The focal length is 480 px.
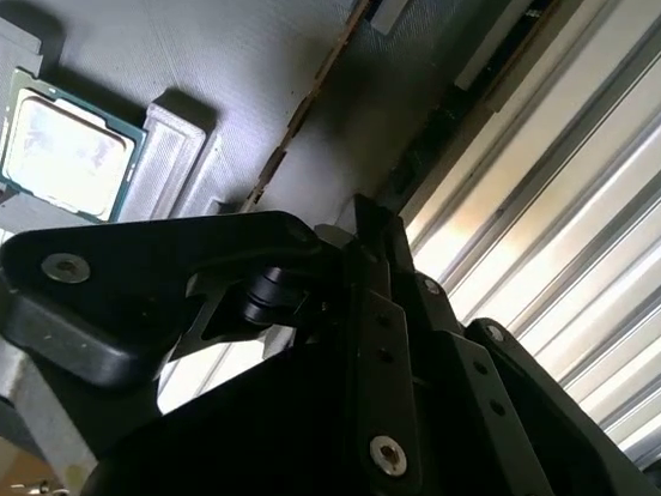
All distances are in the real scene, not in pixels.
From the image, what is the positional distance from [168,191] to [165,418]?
9.7 cm

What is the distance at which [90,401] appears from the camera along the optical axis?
6.7cm

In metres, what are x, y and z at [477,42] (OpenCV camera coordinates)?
(0.043, -0.060, 0.135)

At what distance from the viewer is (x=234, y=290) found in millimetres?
106

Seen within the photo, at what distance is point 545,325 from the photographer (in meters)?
0.196

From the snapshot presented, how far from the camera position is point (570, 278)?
0.184 m

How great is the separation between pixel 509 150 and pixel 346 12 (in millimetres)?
71

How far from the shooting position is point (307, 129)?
5.80 inches

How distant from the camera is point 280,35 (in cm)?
13.4

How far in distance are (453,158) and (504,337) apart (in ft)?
0.211

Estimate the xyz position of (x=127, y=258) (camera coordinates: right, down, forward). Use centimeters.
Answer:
(-3.4, 0.2, 8.2)

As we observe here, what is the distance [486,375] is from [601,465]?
24mm

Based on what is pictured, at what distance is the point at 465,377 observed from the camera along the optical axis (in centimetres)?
8.3

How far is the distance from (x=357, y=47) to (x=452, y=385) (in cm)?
9.8

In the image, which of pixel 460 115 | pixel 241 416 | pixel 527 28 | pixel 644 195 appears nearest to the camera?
pixel 241 416

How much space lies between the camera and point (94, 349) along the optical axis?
67 mm

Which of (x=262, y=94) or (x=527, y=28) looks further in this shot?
(x=262, y=94)

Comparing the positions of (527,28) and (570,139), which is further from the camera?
(570,139)

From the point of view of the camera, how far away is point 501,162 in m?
0.161

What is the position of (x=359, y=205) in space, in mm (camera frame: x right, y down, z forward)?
(9, -14, 151)

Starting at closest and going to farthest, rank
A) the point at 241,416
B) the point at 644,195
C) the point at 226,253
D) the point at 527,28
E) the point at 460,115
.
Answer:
the point at 241,416 → the point at 226,253 → the point at 527,28 → the point at 460,115 → the point at 644,195

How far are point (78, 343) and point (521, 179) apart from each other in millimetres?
146

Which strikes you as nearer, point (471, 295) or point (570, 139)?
point (570, 139)
